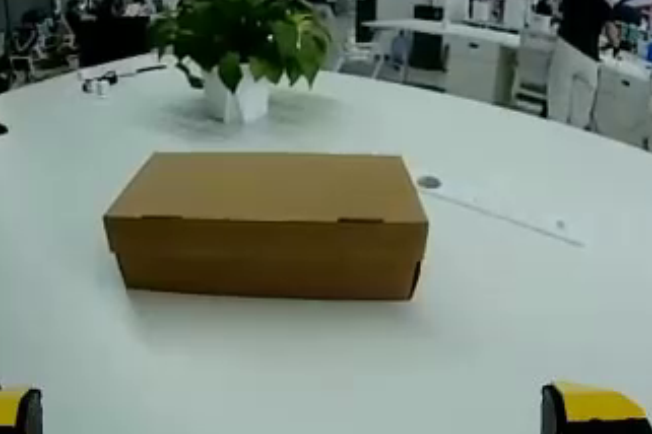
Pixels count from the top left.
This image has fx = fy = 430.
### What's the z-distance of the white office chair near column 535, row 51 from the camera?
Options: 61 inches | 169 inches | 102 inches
102 inches

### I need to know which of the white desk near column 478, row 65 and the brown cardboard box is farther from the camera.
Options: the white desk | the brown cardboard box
the white desk

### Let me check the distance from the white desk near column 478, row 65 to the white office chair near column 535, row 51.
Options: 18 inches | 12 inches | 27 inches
18 inches

